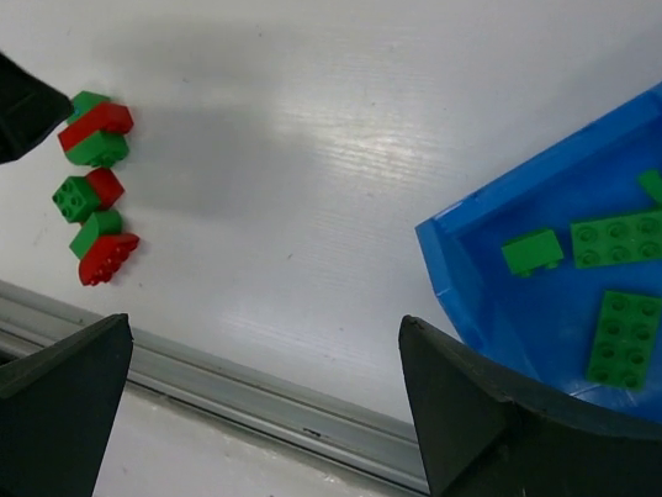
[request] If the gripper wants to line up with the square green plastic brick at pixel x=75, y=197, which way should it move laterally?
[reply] Left.
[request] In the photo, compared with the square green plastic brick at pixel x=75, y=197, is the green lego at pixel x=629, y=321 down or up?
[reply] Down.
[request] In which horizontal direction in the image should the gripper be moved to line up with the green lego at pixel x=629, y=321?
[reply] Right.
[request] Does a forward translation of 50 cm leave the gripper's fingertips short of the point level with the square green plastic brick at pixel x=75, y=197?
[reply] No.
